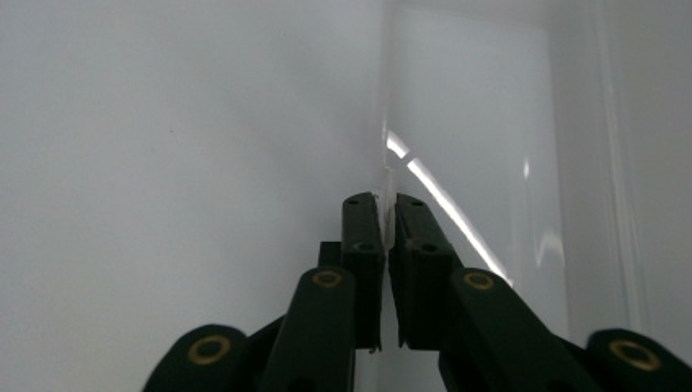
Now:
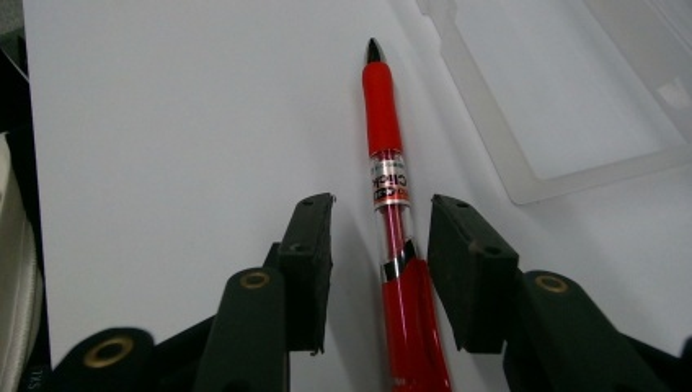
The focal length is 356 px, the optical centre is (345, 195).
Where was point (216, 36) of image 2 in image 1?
out of view
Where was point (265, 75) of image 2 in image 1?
out of view
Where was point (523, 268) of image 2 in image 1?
on the gripper
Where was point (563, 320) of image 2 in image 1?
on the gripper
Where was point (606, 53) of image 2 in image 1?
[80, 139]
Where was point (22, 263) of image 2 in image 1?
out of view
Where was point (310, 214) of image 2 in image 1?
on the gripper
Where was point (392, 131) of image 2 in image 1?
out of view
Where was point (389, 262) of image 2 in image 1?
moved
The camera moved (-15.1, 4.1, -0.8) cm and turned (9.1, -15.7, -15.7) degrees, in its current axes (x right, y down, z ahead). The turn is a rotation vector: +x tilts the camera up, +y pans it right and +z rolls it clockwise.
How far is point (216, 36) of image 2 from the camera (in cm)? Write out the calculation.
Same point in image 1: out of view, so can't triangulate
Depth ≈ 16.0 cm
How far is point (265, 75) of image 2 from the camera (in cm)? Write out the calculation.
Same point in image 1: out of view, so can't triangulate
Depth ≈ 14.9 cm
